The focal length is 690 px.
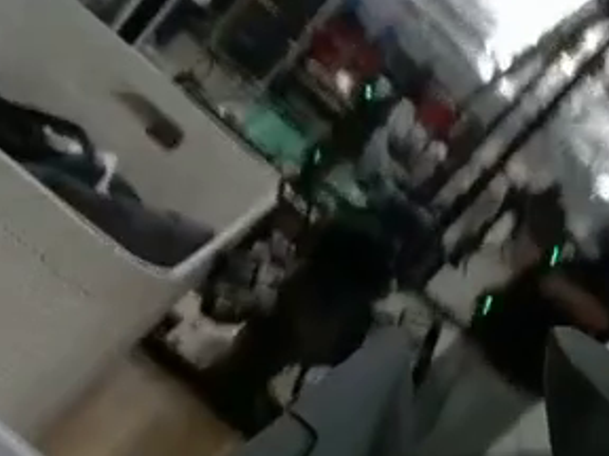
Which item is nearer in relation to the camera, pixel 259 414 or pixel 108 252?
pixel 108 252

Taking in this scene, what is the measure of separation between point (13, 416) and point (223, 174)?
0.369 m

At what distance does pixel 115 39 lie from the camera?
2.358ft

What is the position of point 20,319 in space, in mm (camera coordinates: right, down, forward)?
(-140, 47, 371)

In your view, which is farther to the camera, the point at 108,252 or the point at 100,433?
the point at 100,433

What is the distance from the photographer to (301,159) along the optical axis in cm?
207.9

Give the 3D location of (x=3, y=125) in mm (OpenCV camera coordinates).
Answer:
(-228, -79, 578)

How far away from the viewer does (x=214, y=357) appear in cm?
73.3

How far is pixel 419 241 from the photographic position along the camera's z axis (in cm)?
58.0

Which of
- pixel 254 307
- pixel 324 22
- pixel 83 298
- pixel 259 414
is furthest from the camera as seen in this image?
pixel 324 22

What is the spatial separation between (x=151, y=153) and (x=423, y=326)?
13.67 inches

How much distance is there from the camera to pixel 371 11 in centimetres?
454.1

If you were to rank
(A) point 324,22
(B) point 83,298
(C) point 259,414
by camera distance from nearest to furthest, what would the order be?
(B) point 83,298 < (C) point 259,414 < (A) point 324,22

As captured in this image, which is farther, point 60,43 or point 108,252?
point 60,43

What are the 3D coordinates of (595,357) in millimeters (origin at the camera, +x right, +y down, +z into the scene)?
(39, 18, 87)

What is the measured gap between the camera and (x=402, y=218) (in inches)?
22.60

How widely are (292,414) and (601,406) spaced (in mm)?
35

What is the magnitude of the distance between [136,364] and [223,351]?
3.60 inches

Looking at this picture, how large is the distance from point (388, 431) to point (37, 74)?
0.733 m

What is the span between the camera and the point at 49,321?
36.4 centimetres

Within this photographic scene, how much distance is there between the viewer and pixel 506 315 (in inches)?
74.11

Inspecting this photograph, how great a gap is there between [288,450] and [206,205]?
658mm

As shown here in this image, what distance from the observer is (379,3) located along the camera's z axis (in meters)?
4.524
